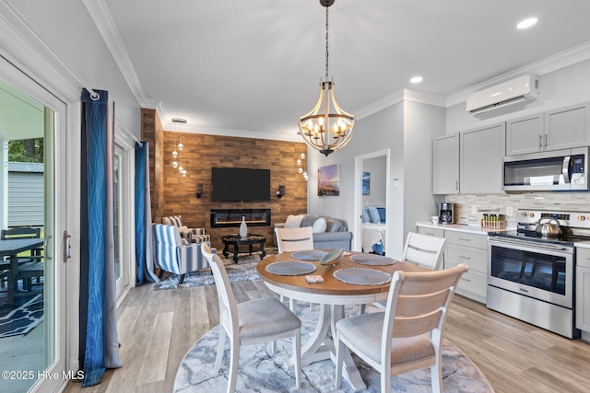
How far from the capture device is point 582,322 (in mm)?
2465

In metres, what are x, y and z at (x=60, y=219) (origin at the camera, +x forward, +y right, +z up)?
(1.89, -1.55, -0.15)

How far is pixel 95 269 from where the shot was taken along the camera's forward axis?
1994 millimetres

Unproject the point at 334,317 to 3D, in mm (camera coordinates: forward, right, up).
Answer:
(2127, 292, -906)

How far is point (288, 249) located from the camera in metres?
3.00

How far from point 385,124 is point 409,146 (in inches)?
23.2

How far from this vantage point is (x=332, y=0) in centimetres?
220

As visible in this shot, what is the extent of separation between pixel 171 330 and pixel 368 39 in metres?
3.34

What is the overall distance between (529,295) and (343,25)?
3163 mm

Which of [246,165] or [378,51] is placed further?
[246,165]

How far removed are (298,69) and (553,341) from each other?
369 cm

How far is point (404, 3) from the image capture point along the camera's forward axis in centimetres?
225

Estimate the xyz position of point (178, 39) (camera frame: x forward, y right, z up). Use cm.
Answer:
(279, -114, 154)

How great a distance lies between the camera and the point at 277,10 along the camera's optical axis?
2369 mm

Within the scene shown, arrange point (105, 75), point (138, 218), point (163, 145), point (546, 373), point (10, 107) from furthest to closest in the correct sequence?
1. point (163, 145)
2. point (138, 218)
3. point (105, 75)
4. point (546, 373)
5. point (10, 107)

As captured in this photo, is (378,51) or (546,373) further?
(378,51)

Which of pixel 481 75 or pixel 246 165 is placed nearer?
pixel 481 75

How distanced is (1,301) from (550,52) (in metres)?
4.85

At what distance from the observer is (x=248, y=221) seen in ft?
22.4

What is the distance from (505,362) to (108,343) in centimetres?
295

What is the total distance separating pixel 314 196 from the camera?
6.93 meters

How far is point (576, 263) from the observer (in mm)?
2508

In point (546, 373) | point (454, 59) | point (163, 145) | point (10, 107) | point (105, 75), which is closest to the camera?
point (10, 107)
